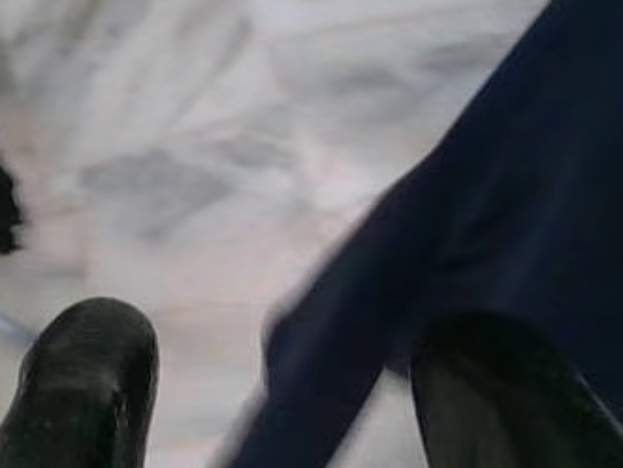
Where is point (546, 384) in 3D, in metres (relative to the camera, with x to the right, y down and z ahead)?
(0.023, 0.015, 0.076)

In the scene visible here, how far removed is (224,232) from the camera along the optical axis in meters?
0.859

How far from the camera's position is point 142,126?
3.054 ft

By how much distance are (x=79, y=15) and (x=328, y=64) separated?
35.5cm

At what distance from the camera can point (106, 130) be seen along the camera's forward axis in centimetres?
93.9

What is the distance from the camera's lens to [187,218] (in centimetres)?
87.3

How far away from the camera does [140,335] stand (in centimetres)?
9.1

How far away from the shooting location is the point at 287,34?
0.938m

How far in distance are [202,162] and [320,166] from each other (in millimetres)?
140

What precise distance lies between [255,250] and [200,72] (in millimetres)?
248

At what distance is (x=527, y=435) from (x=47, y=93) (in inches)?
39.31

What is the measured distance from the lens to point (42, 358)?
0.078 metres

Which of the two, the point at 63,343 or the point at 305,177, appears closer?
the point at 63,343

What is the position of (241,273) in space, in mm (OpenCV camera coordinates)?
(-76, 44, 836)

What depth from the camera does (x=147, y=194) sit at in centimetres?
89.4

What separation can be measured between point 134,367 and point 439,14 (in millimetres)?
879

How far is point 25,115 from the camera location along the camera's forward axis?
3.199 ft

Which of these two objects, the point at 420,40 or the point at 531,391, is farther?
the point at 420,40

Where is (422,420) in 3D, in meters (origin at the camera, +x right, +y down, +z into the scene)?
(0.014, 0.024, 0.099)

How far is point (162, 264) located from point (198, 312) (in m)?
0.075
